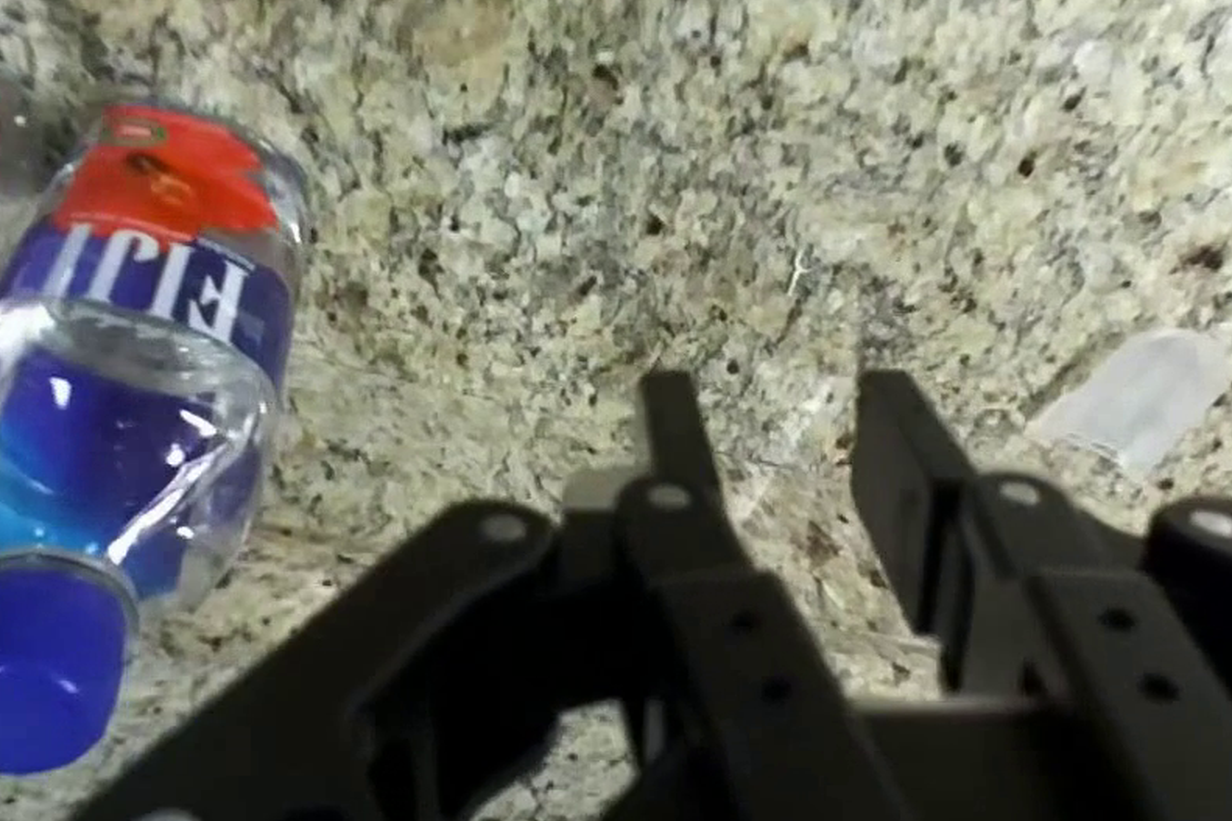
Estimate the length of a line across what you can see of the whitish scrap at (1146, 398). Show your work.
True size ≈ 6.4 cm
Endpoints: (1086, 449), (1227, 331)
Size in the image = √((1227 - 1086)² + (449 - 331)²) = 184 px
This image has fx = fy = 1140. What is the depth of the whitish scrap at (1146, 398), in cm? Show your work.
Distance from the camera = focal length × true size / size in the image = 1140 × 6.4 / 184 = 39.7 cm
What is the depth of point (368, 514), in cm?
40.0
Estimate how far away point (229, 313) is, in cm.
24.6
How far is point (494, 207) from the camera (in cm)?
34.6
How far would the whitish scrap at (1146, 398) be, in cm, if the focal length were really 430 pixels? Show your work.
Distance from the camera = focal length × true size / size in the image = 430 × 6.4 / 184 = 15.0 cm
